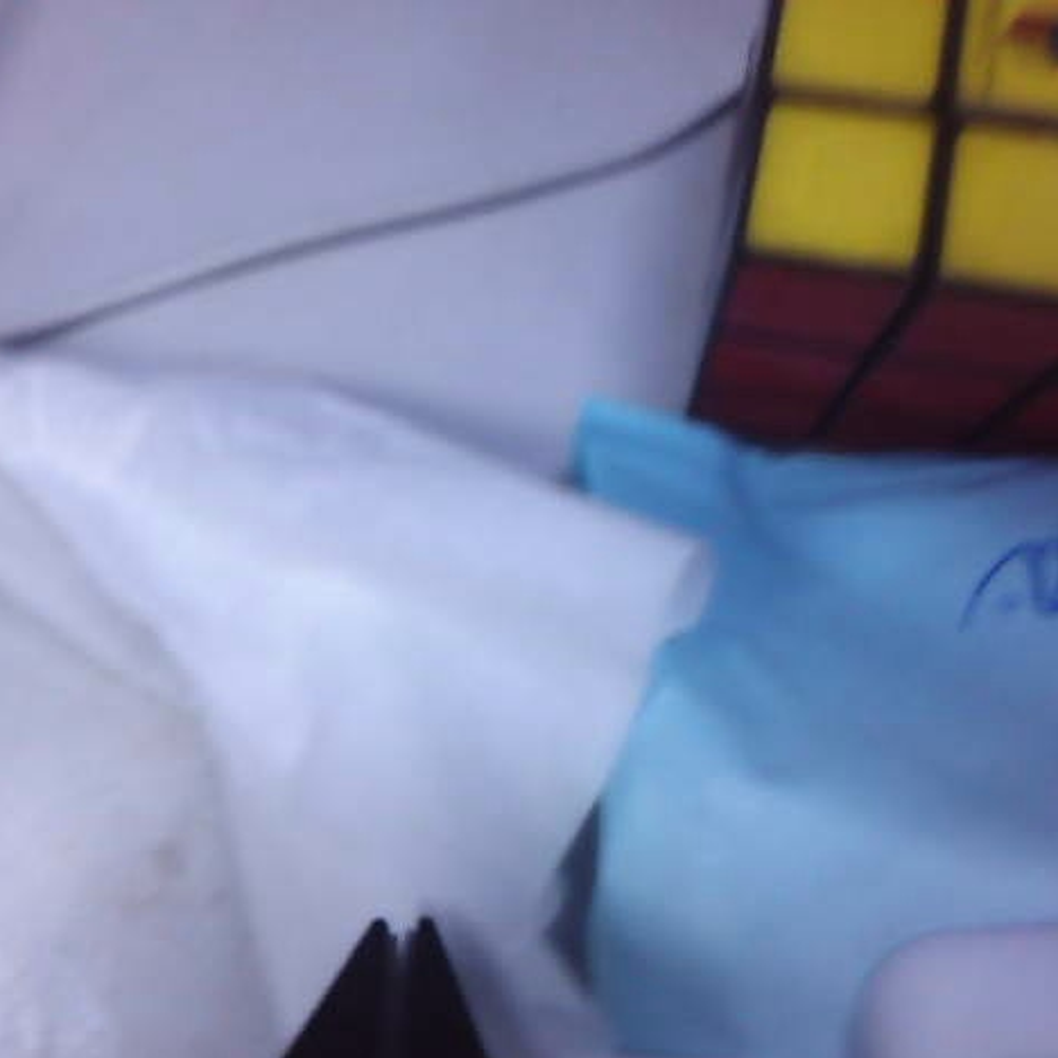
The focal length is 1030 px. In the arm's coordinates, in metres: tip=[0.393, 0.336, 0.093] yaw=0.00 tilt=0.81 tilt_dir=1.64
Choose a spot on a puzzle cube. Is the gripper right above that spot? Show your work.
Puzzle cube: pixel (982, 202)
Spot straight below the gripper: (464, 894)
Gap right in the image: about 0.056 m
Gap up in the image: about 0.071 m
Image right, in the arm's axes = (cos(yaw), sin(yaw)) = (cos(0.00), sin(0.00)) = (1.000, 0.000)
Image up, in the arm's axes = (-sin(yaw), cos(yaw)) = (0.000, 1.000)
Move = gap right * image right + gap up * image up = 0.056 * (1.000, 0.000) + 0.071 * (0.000, 1.000) = (0.056, 0.071) m
New position = tip + move = (0.393, 0.336) + (0.056, 0.071) = (0.449, 0.407) m
Length of the move = sqrt(0.056^2 + 0.071^2) = 0.090 m
Lined up (within 0.02 m)? 0.090 >= 0.02, so no
